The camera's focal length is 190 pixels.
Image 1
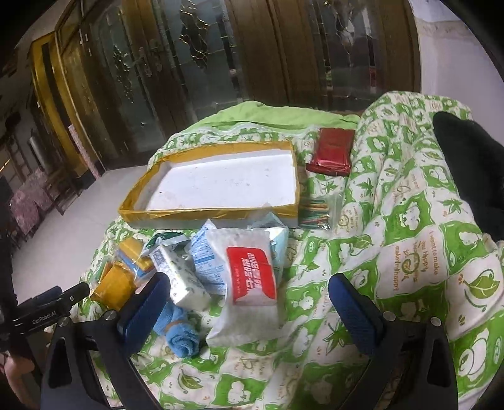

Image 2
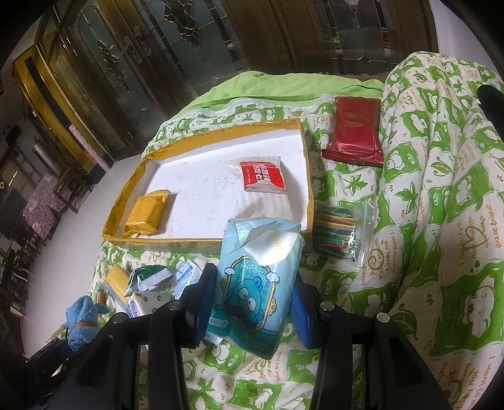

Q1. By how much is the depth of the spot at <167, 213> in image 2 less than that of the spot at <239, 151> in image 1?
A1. 11 centimetres

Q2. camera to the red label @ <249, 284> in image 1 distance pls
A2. 16 centimetres

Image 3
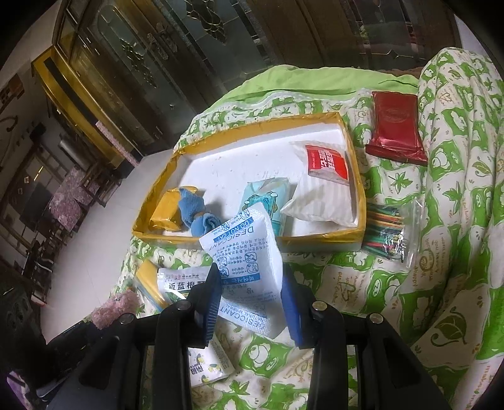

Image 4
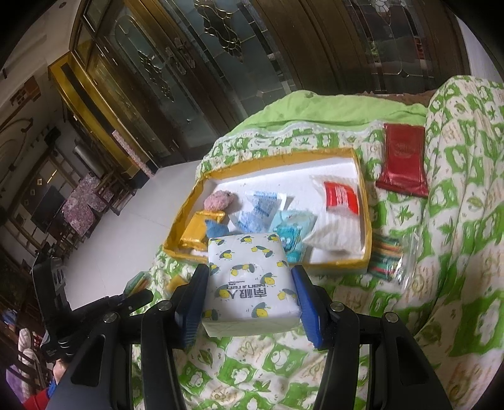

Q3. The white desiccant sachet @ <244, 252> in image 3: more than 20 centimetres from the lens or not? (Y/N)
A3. N

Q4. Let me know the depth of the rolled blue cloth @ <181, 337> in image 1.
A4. 15 centimetres

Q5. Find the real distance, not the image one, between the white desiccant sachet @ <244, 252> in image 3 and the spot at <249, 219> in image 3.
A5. 2 centimetres

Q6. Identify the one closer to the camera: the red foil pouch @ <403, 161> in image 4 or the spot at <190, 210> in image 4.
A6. the red foil pouch @ <403, 161> in image 4

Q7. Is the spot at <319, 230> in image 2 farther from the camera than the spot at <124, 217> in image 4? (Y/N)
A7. N

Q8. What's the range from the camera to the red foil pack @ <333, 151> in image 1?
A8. 31 centimetres

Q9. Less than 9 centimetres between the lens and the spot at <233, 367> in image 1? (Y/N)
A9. N

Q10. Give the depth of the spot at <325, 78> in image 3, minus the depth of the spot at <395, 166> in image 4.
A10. 9 centimetres

